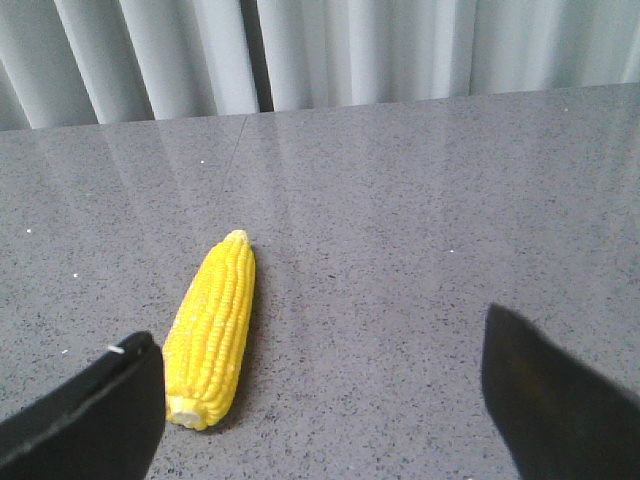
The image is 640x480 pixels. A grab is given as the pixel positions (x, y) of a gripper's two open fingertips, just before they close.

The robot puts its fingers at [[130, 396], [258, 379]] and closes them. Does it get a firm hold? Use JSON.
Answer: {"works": false, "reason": "off_balance"}

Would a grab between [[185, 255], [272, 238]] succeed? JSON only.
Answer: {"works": false, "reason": "off_balance"}

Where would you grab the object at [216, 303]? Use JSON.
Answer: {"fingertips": [[172, 313], [276, 310]]}

